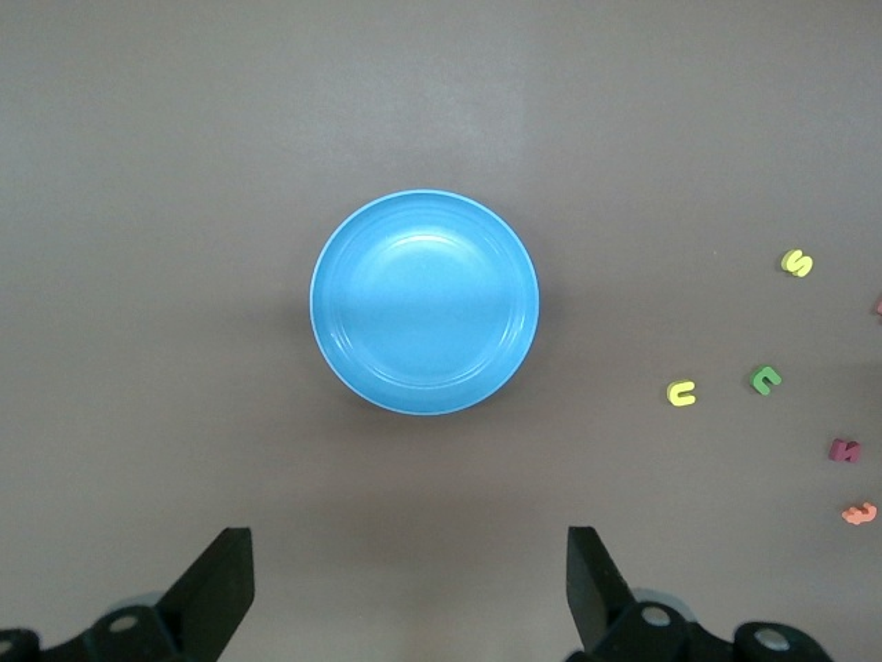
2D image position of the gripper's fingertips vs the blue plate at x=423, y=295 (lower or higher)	lower
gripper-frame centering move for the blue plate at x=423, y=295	left: 0.9 centimetres; up: 7.1 centimetres
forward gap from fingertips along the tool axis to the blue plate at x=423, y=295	31.6 centimetres
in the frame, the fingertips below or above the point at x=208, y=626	above
